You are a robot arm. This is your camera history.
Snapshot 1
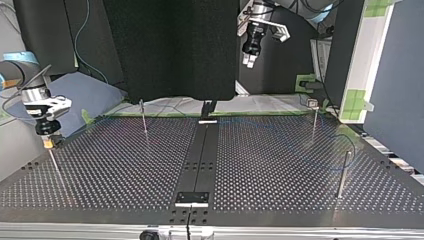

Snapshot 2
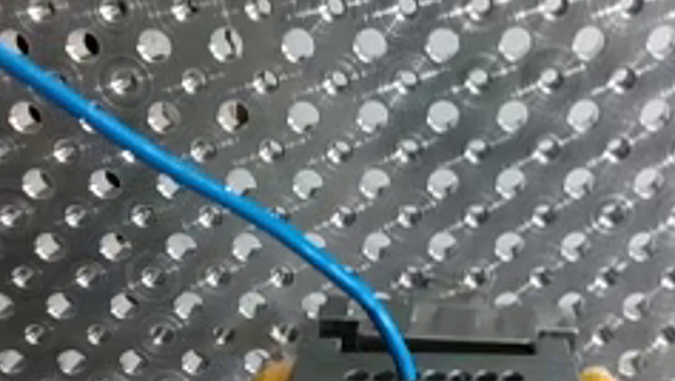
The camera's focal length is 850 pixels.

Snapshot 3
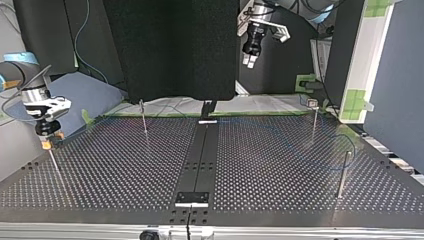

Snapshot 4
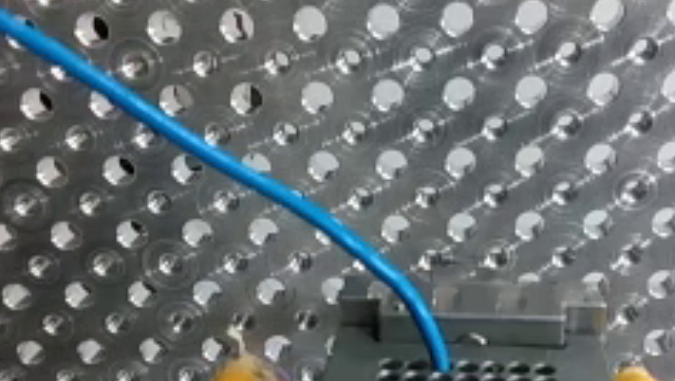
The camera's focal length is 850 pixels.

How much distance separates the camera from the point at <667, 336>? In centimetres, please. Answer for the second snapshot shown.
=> Approx. 25.4 cm.
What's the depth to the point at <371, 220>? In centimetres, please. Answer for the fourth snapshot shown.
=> Approx. 24.9 cm.
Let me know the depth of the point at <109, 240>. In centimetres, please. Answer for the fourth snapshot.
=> Approx. 26.3 cm.
